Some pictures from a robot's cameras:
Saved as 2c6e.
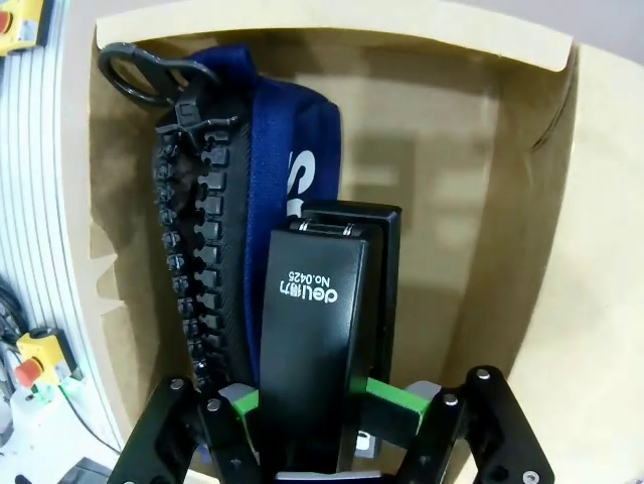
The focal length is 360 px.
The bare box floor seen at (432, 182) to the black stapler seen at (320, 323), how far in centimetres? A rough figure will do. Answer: About 13 centimetres.
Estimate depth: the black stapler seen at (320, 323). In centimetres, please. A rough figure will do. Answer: About 9 centimetres.
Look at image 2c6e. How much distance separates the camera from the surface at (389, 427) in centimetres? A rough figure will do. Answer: About 11 centimetres.
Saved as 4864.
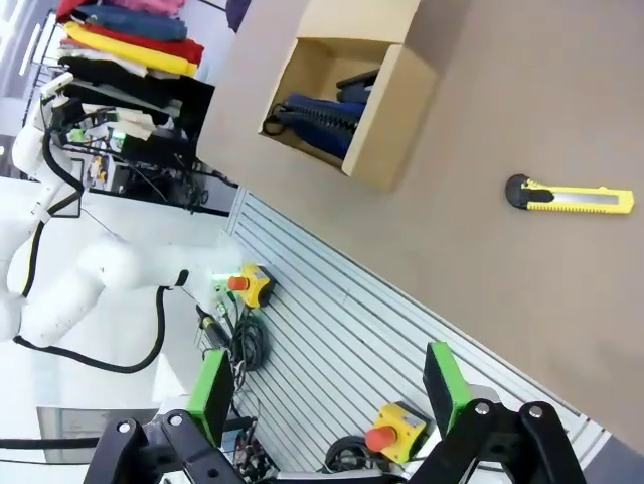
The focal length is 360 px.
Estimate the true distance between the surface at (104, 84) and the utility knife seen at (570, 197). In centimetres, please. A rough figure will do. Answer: About 196 centimetres.
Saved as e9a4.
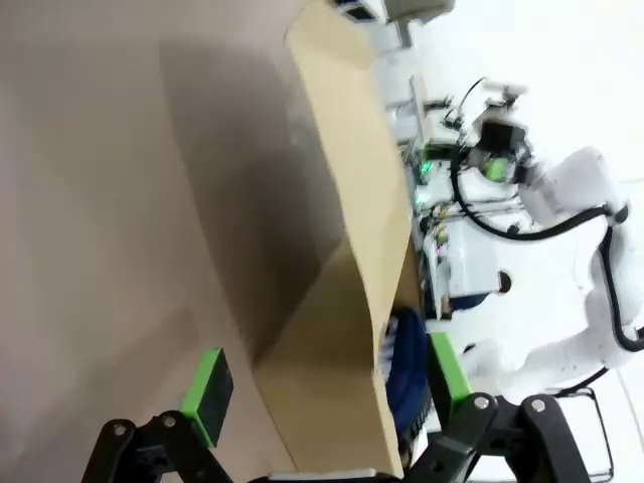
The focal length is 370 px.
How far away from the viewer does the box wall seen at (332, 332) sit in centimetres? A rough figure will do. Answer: About 24 centimetres.
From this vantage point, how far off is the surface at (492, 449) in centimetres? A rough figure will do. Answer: About 9 centimetres.
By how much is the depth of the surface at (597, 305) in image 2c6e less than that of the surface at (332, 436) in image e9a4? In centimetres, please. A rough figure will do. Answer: 12 centimetres.
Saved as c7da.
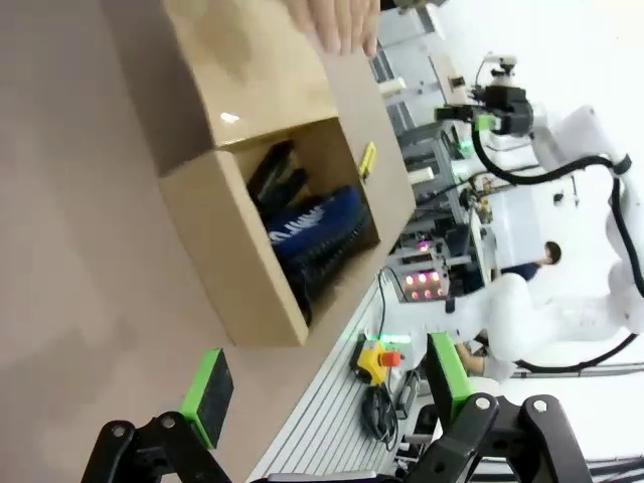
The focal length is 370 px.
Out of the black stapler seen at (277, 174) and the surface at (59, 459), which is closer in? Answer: The surface at (59, 459).
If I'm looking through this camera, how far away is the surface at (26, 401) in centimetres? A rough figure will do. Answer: About 17 centimetres.
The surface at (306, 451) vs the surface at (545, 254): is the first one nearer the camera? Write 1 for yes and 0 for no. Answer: 1
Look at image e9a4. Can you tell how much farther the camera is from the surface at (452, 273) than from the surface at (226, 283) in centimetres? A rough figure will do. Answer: About 236 centimetres.
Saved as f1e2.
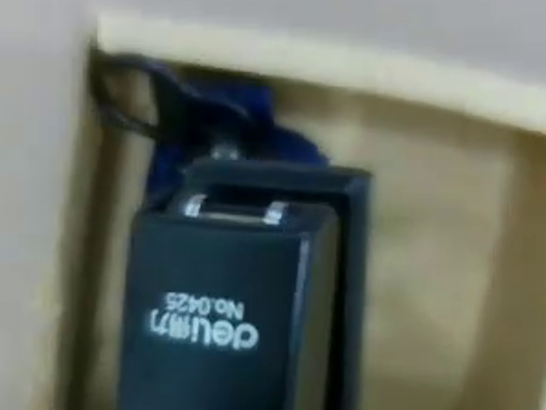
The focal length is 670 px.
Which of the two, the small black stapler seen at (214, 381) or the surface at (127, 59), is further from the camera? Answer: The surface at (127, 59).
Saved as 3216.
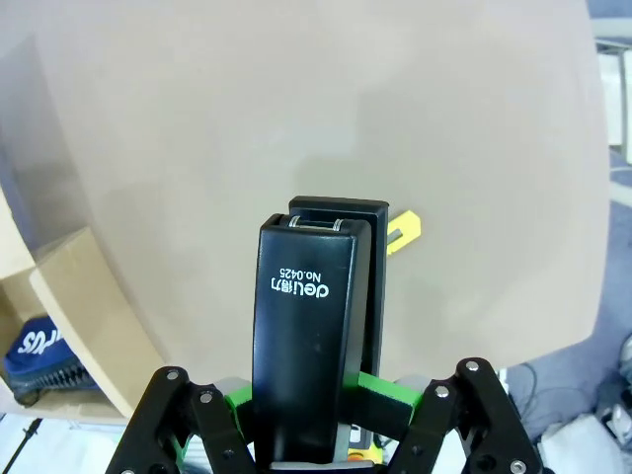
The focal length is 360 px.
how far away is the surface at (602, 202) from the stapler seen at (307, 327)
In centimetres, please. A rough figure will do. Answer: About 33 centimetres.
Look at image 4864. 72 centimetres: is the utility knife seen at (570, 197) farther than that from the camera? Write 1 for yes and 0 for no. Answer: 0
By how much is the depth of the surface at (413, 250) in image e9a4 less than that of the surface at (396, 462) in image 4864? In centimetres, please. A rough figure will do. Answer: 14 centimetres.
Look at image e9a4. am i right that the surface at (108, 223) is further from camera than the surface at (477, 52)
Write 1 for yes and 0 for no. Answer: 0
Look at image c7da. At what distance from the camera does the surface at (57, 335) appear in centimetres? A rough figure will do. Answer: About 21 centimetres.
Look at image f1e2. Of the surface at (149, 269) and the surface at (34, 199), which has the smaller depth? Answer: The surface at (149, 269).
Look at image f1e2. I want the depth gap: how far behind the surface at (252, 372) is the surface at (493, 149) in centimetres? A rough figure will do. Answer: About 22 centimetres.
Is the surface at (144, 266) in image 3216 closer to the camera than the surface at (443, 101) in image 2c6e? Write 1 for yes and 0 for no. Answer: 0
